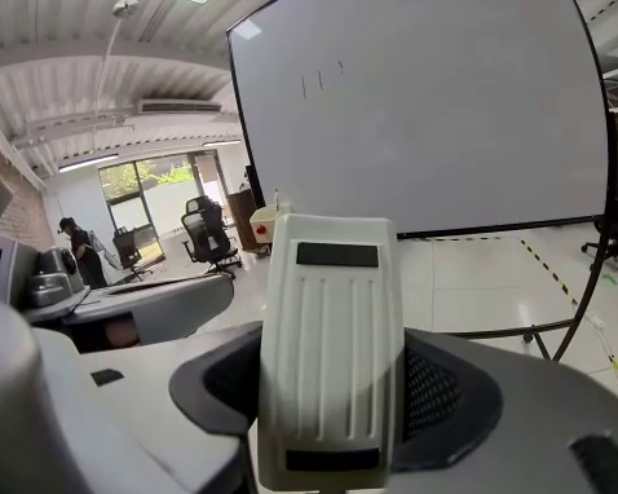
Prompt: Can you tell if the eraser near (334, 354) is closer to the camera than the surface at (197, 145)? Answer yes or no.
Response: Yes.

Prompt: Can you tell if the surface at (414, 172) is closer to the camera than the surface at (460, 278)? Answer yes or no.
Response: Yes.

Prompt: Can you tell if the surface at (329, 223) is closer to the camera than the surface at (171, 255)? Answer yes or no.
Response: Yes.

Prompt: Depth estimate for the surface at (410, 170), please. I need it in cm. Tell me briefly.
Response: Looks like 44 cm.

